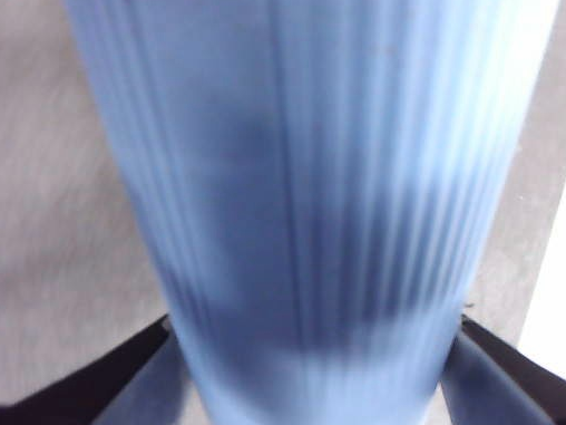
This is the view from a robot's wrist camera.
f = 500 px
Between the spot at pixel [218, 165] and the spot at pixel [81, 116], how much farther out is the latter?
The depth gap between the spot at pixel [218, 165] and the farther spot at pixel [81, 116] is 11.9 centimeters.
Checking: how far is the cup at [310, 174] from my camera right now? Answer "not visible" if you can't see it.
From the viewpoint of this photo, the cup at [310, 174] is 6.1 centimeters away.
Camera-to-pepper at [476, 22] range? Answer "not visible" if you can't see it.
not visible
